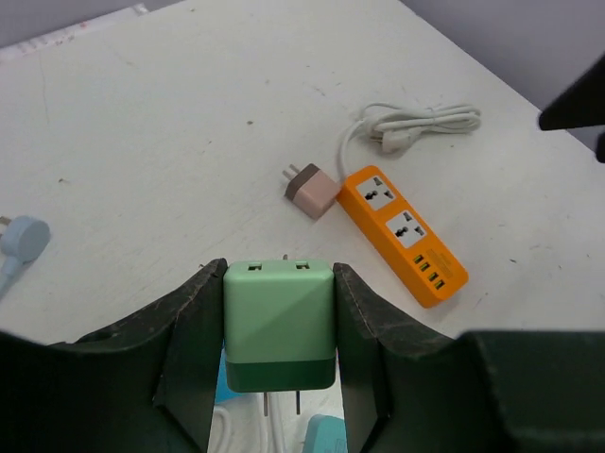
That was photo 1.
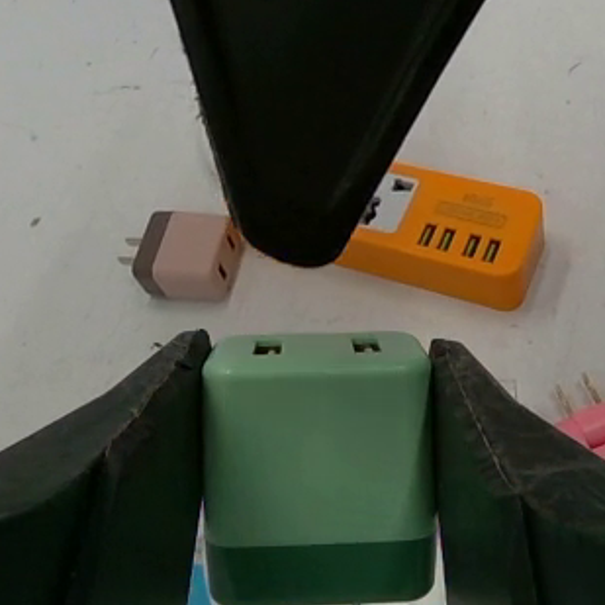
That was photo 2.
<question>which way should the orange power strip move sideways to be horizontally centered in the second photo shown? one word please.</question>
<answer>left</answer>
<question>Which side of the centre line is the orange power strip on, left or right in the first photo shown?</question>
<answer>right</answer>
